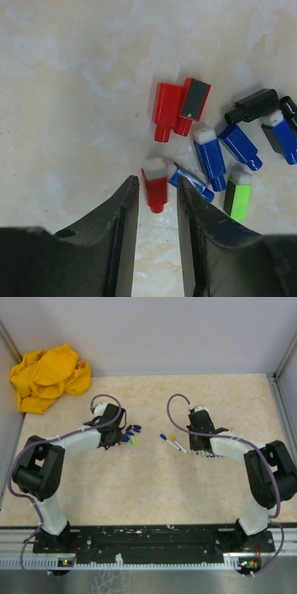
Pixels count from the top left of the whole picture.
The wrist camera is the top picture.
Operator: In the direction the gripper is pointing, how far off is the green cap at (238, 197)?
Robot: about 0.2 in
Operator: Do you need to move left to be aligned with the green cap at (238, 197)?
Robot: no
